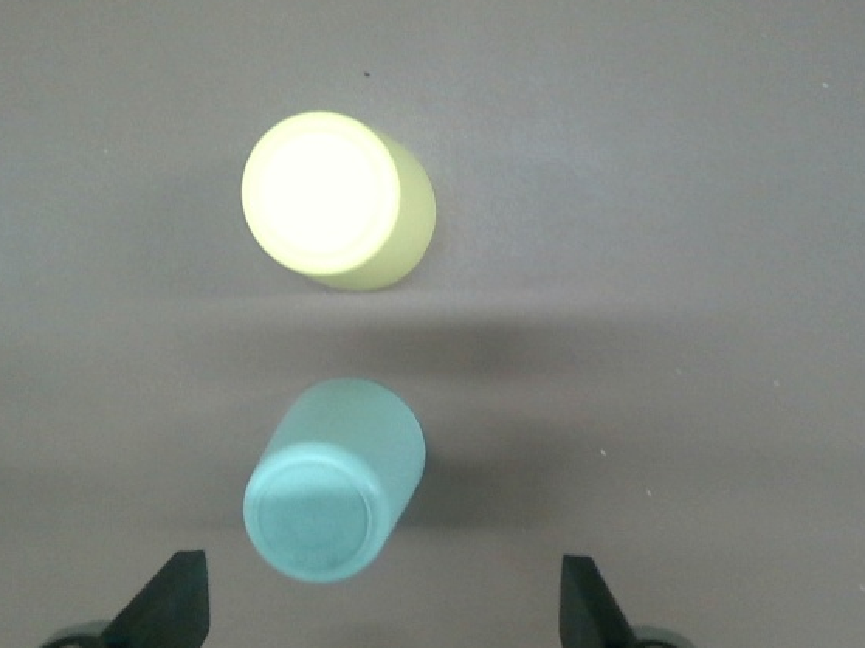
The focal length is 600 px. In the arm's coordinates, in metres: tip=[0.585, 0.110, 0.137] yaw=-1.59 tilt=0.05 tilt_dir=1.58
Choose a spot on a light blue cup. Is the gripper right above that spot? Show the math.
Light blue cup: at (338, 473)
Going straight down, the gripper lands at: (416, 453)
Gap right in the picture ≈ -0.025 m
Gap up in the picture ≈ 0.009 m, after correcting for the viewing angle (in raw pixels, the point is below the landing spot)
Picture right, in the arm's axes = (cos(yaw), sin(yaw)) = (cos(-1.59), sin(-1.59)) = (-0.019, -1.000)
Picture up, in the arm's axes = (-sin(yaw), cos(yaw)) = (1.000, -0.019)
Move = gap right * picture right + gap up * picture up = -0.025 * (-0.019, -1.000) + 0.009 * (1.000, -0.019) = (0.009, 0.025) m
New position = tip + move = (0.585, 0.110) + (0.009, 0.025) = (0.594, 0.135) m
Distance to move = sqrt(0.009^2 + 0.025^2) = 0.027 m
Lined up (within 0.02 m)? 0.027 >= 0.02, so no
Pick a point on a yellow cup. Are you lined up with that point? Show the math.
Yellow cup: at (338, 197)
Going straight down, the gripper lands at: (416, 453)
Gap right in the picture ≈ -0.021 m
Gap up in the picture ≈ 0.108 m
Picture right, in the arm's axes = (cos(yaw), sin(yaw)) = (cos(-1.59), sin(-1.59)) = (-0.019, -1.000)
Picture up, in the arm's axes = (-sin(yaw), cos(yaw)) = (1.000, -0.019)
Move = gap right * picture right + gap up * picture up = -0.021 * (-0.019, -1.000) + 0.108 * (1.000, -0.019) = (0.108, 0.019) m
New position = tip + move = (0.585, 0.110) + (0.108, 0.019) = (0.693, 0.129) m
Distance to move = sqrt(0.108^2 + 0.019^2) = 0.110 m
Lined up (within 0.02 m)? 0.110 >= 0.02, so no
